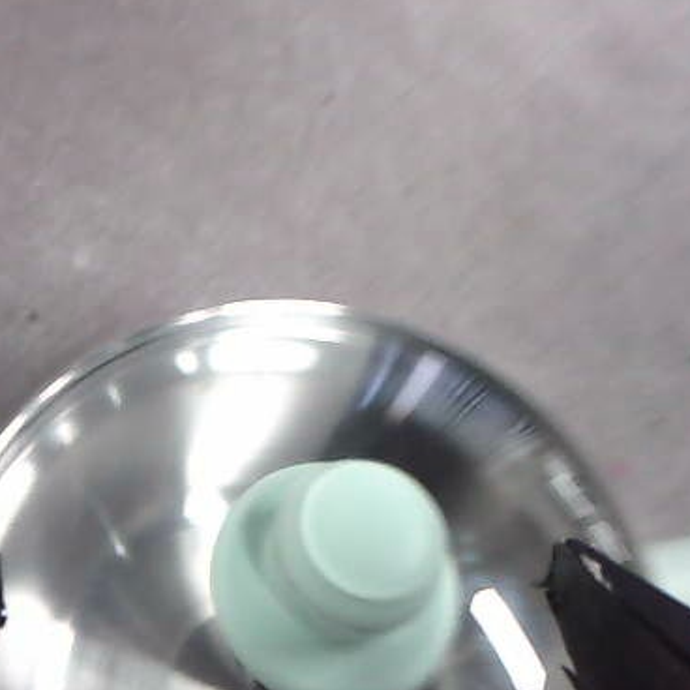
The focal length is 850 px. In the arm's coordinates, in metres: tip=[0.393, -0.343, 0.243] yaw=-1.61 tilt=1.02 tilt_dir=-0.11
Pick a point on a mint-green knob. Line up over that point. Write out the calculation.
Mint-green knob: at (332, 570)
Spot straight below the gripper: (255, 671)
Offset right in the picture ≈ 0.011 m
Offset up in the picture ≈ 0.009 m
Picture right, in the arm's axes = (cos(yaw), sin(yaw)) = (cos(-1.61), sin(-1.61)) = (-0.039, -0.999)
Picture up, in the arm's axes = (-sin(yaw), cos(yaw)) = (0.999, -0.039)
Move = offset right · picture right + offset up · picture up = 0.011 · (-0.039, -0.999) + 0.009 · (0.999, -0.039) = (0.009, -0.011) m
Target = tip + move = (0.393, -0.343) + (0.009, -0.011) = (0.402, -0.354) m
Distance to move = √(0.009² + (-0.011)²) = 0.014 m
Lined up before the move (within 0.02 m)? 0.014 < 0.02, so yes
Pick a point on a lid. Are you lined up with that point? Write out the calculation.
Lid: at (274, 404)
Spot straight below the gripper: (255, 671)
Offset right in the picture ≈ 0.006 m
Offset up in the picture ≈ 0.078 m
Picture right, in the arm's axes = (cos(yaw), sin(yaw)) = (cos(-1.61), sin(-1.61)) = (-0.039, -0.999)
Picture up, in the arm's axes = (-sin(yaw), cos(yaw)) = (0.999, -0.039)
Move = offset right · picture right + offset up · picture up = 0.006 · (-0.039, -0.999) + 0.078 · (0.999, -0.039) = (0.078, -0.009) m
Target = tip + move = (0.393, -0.343) + (0.078, -0.009) = (0.471, -0.352) m
Distance to move = √(0.078² + (-0.009)²) = 0.079 m
Lined up (within 0.02 m)? 0.079 ≥ 0.02, so no
